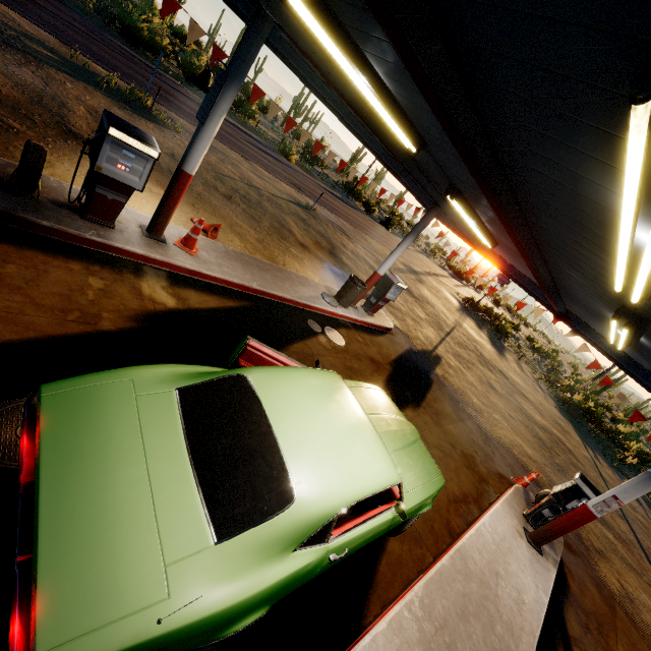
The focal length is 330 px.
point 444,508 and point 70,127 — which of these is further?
point 70,127

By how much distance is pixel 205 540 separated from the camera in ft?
6.77

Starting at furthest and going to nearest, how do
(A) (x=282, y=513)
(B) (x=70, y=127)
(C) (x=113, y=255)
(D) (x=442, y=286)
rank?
(D) (x=442, y=286) > (B) (x=70, y=127) > (C) (x=113, y=255) > (A) (x=282, y=513)

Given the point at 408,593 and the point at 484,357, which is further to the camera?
the point at 484,357

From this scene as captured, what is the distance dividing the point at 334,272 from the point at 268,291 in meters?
5.87

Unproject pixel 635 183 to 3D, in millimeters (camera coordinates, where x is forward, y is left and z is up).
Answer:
(1614, -1536, 704)

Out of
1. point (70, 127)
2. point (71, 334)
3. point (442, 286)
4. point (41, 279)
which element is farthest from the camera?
point (442, 286)

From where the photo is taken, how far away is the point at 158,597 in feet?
5.83

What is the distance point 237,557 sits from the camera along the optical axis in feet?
6.83

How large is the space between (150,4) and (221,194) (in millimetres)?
41129

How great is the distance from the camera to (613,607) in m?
7.50

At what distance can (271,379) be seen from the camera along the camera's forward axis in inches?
122

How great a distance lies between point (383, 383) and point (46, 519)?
7204mm

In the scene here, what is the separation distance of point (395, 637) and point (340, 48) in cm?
647

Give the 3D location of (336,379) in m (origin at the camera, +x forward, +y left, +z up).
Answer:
(3.89, -0.13, -0.65)

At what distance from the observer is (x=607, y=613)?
710 cm

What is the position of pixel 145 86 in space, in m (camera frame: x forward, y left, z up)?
(13.67, 7.54, 10.02)

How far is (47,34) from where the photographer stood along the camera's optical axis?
10.6m

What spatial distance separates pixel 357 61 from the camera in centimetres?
380

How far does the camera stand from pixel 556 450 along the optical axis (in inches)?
596

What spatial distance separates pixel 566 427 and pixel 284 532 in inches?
969

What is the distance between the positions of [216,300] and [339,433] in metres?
4.08

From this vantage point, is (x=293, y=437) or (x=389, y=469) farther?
(x=389, y=469)
